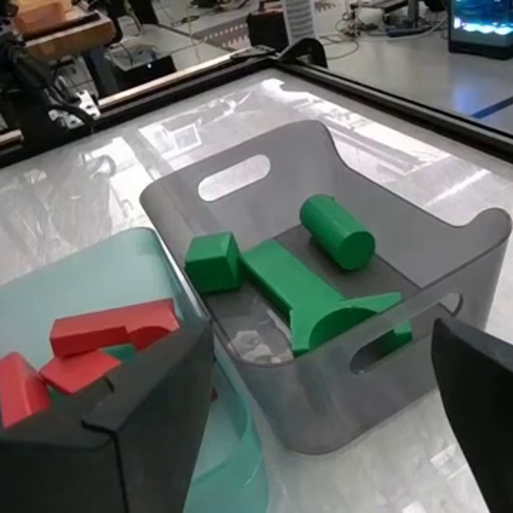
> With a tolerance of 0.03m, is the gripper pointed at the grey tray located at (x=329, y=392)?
No.
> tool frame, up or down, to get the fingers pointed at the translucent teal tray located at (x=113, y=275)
Go down.
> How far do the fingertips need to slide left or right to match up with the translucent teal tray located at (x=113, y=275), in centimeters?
Approximately 12.1cm to the left.
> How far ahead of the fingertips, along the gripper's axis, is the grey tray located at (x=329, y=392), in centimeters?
6.3cm along the approach axis.
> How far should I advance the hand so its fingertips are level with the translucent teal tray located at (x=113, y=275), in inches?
Something like 6.9in.
